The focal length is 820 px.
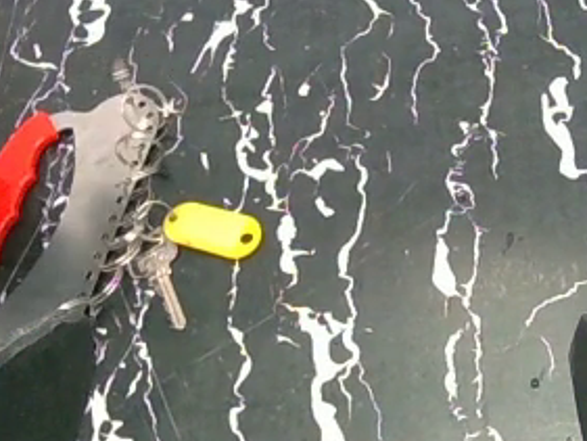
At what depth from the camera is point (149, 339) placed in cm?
37.0

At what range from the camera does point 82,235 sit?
0.408 m

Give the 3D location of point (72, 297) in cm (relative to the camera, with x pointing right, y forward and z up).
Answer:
(-10.2, 39.3, -3.6)

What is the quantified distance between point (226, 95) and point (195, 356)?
136mm

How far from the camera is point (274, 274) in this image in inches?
14.36

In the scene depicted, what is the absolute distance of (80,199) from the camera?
0.419m

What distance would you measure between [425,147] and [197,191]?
0.362 feet

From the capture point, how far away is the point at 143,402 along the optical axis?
35.7cm

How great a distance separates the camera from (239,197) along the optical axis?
38.9cm

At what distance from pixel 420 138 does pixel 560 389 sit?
0.130m

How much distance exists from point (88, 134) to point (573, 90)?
0.796 feet

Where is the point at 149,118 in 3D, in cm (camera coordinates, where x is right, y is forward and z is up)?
(-7.2, 42.8, 5.2)

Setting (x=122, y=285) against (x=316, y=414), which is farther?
(x=122, y=285)

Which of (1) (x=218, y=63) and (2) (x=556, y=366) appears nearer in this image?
(2) (x=556, y=366)

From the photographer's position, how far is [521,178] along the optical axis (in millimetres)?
348

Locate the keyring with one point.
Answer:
(9, 195)

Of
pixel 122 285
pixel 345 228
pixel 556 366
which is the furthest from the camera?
pixel 122 285

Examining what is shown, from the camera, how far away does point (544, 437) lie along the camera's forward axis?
297 mm
